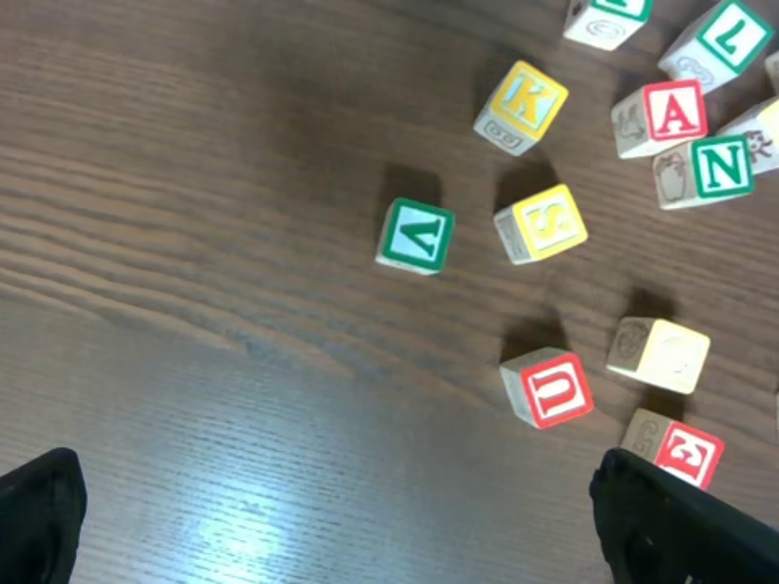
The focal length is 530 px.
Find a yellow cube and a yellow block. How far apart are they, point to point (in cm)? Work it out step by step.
Yellow cube: pixel (661, 350), depth ~ 25.7 cm
Yellow block: pixel (530, 96), depth ~ 25.8 cm
Offset in the image plane ~ 14.0 cm
Depth offset = 25.8 - 25.7 = 0.1 cm
Total distance = sqrt(offset in the image plane**2 + depth offset**2) = sqrt(14.0**2 + 0.1**2) = 14.0 cm
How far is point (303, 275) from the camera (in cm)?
28.6
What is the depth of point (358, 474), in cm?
28.5
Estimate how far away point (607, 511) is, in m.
0.096
